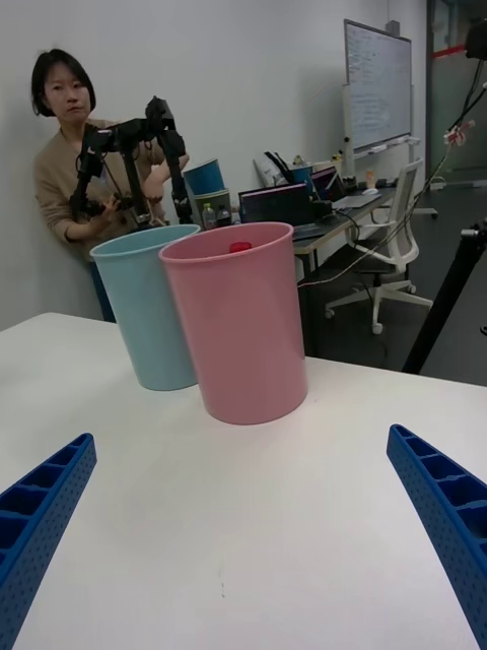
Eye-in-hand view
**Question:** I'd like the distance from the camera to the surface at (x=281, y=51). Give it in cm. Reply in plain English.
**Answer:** Judging by eye, the surface at (x=281, y=51) is 263 cm from the camera.

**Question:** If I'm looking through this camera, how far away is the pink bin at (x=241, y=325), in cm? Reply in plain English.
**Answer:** The pink bin at (x=241, y=325) lies at roughly 44 cm from the camera.

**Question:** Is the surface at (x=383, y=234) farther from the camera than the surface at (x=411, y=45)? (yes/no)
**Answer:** No

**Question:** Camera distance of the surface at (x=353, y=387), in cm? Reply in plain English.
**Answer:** Along the camera's viewing axis, the surface at (x=353, y=387) is 53 cm out.

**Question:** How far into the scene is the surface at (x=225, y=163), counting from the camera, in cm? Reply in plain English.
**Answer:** The surface at (x=225, y=163) appears at a camera distance of 228 cm.

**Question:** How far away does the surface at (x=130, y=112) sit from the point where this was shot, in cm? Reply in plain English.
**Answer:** From where the picture was taken, the surface at (x=130, y=112) is about 180 cm away.

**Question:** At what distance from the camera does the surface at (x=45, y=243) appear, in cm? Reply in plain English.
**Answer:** The camera is separated from the surface at (x=45, y=243) by 158 cm.

